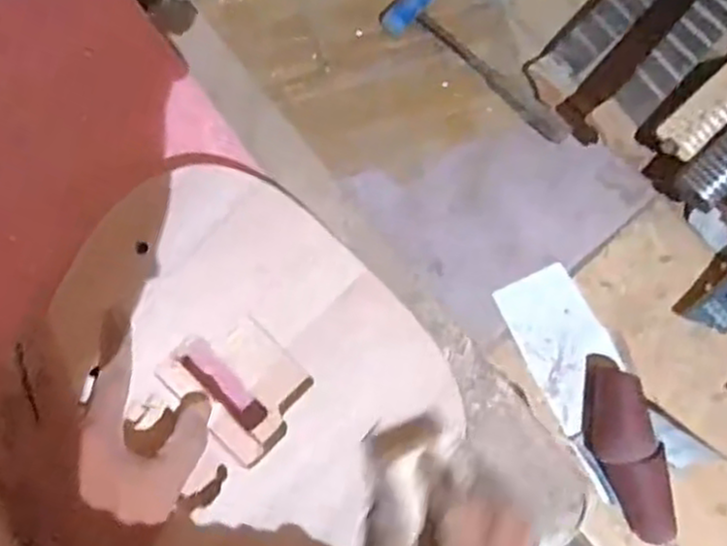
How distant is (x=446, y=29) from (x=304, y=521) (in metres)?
0.769

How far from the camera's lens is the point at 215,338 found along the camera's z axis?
1.643 ft

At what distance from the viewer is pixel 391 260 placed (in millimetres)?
586

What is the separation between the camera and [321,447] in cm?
49.1

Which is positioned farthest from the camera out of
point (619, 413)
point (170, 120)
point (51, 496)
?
point (619, 413)

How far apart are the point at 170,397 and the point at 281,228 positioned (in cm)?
14.0

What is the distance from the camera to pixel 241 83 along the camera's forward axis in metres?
0.587

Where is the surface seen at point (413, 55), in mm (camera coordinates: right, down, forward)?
(65, -299, 1031)

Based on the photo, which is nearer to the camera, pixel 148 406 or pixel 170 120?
pixel 148 406

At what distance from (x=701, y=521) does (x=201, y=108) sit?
31.74 inches

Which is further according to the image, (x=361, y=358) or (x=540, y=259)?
(x=540, y=259)

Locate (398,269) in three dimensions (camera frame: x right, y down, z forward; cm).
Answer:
(2.5, -0.3, 58.2)

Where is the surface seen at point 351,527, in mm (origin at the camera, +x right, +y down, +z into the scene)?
(-9, 164, 477)

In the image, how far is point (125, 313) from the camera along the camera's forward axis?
48.8cm

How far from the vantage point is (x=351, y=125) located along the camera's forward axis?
1017mm

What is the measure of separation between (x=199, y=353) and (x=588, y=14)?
2.681ft

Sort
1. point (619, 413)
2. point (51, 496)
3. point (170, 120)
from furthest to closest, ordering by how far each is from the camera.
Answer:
point (619, 413) > point (170, 120) > point (51, 496)

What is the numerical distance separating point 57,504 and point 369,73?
29.14 inches

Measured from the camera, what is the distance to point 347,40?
1.017 meters

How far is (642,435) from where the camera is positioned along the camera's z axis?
3.226ft

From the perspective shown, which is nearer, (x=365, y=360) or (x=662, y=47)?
(x=365, y=360)

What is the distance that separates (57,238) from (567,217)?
27.81 inches

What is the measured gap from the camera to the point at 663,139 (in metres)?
0.982
